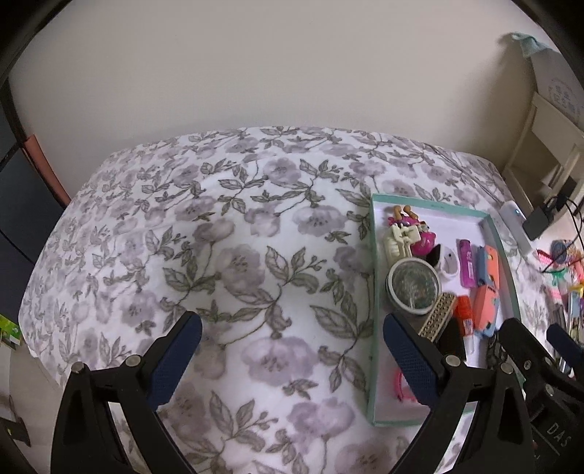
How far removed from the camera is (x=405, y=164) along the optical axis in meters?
0.385

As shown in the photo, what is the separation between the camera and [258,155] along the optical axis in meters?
0.428

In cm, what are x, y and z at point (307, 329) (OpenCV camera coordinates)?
(1.8, 8.8, 24.0)

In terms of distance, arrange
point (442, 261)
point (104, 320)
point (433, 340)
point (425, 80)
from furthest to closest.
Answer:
point (425, 80), point (104, 320), point (442, 261), point (433, 340)

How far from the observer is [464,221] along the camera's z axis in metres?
0.298

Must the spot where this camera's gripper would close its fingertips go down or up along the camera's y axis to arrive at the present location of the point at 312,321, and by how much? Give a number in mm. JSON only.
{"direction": "down", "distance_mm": 45}

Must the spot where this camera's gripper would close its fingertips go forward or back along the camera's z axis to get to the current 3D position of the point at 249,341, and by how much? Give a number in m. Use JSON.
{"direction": "forward", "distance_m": 0.106}

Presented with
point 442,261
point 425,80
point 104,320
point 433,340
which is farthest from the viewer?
point 425,80

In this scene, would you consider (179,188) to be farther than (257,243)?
Yes

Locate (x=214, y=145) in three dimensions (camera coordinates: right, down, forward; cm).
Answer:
(-18.1, -25.0, 47.0)

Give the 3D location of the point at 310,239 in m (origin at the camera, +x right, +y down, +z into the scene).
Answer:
(0.026, -0.015, 0.305)

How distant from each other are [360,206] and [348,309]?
0.165 metres

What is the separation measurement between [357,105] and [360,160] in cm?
16.8

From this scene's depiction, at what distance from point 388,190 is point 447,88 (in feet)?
1.124

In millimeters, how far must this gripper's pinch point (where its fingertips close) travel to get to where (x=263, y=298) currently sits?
139

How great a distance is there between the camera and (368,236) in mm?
301

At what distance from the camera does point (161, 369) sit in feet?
0.216

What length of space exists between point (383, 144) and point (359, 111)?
0.103 m

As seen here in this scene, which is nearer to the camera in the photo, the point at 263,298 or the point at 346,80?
the point at 263,298

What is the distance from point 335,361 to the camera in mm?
217

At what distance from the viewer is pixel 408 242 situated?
0.240m

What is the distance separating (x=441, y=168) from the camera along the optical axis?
14.95 inches

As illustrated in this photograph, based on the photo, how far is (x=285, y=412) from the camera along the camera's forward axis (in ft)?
0.621

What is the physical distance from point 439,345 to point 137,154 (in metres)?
0.827

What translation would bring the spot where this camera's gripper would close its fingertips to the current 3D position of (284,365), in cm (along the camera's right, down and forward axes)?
(-0.7, 8.9, 8.8)

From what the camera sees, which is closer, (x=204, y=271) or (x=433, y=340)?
(x=433, y=340)

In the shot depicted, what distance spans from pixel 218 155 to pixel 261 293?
34.2 cm
